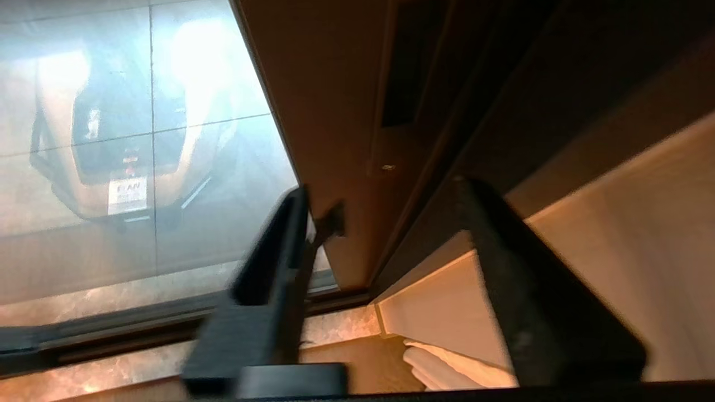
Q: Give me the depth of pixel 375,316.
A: Looks like 1122 mm.
